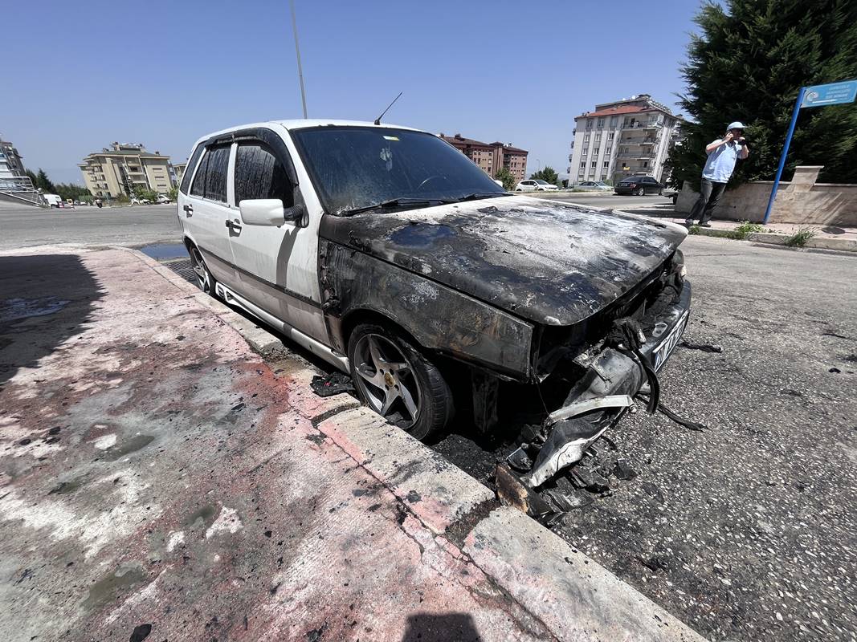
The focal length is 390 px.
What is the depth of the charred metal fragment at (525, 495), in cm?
154.9
